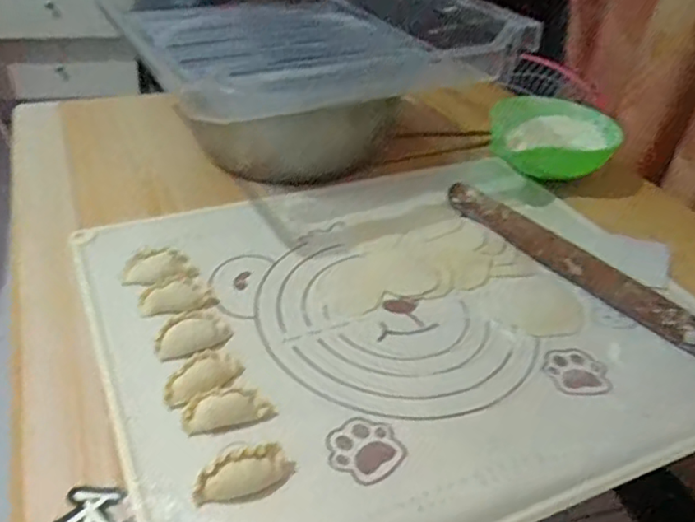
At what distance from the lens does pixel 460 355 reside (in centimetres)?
49.0

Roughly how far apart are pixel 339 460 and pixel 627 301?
29.5 centimetres

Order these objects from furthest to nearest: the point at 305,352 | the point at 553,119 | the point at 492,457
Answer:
the point at 553,119, the point at 305,352, the point at 492,457

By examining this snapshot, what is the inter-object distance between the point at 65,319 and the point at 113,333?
0.148 feet

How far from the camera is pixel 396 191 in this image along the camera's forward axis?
69.0 centimetres

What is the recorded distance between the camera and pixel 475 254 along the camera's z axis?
589 millimetres

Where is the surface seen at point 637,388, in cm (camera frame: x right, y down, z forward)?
(21.9, 9.6, 48.5)

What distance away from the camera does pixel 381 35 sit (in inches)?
31.11

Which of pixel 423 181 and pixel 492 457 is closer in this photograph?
pixel 492 457

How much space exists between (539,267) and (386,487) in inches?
10.95

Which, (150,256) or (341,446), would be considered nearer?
(341,446)

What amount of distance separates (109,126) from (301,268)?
39.4cm

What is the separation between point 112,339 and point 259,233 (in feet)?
0.592

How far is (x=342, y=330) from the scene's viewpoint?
503 mm

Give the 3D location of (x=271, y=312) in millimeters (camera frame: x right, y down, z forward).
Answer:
(-63, 42, 515)

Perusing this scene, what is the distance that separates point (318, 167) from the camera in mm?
665

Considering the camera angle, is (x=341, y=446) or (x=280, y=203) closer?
(x=341, y=446)

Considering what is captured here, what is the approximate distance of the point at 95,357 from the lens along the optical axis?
46.3cm

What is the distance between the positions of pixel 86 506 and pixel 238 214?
311 mm

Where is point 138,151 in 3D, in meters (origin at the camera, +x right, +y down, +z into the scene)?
(-0.246, -0.129, 0.727)

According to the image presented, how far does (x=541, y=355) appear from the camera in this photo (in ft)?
1.661

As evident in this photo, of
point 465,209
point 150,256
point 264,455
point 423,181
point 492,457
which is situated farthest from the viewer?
point 423,181

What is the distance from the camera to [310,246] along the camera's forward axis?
600mm
